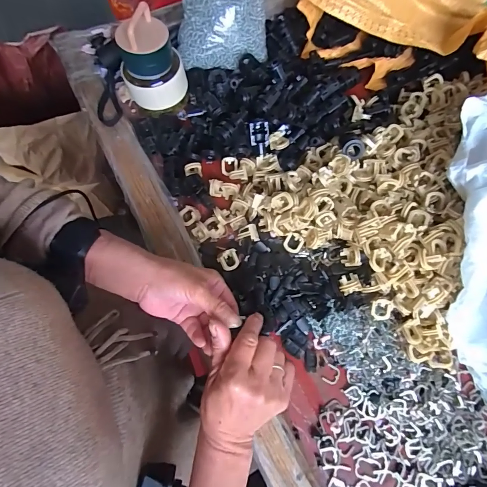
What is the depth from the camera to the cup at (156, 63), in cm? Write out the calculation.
Edge pixels: (138, 5), (179, 106)
Real size across the line of sight ≈ 13.9 cm
Size in the image = √((179 − 138)² + (106 − 5)²) = 109 px
Focal length ≈ 330 px
Distance from the camera = focal length × real size / size in the image = 330 × 13.9 / 109 = 42.1 cm
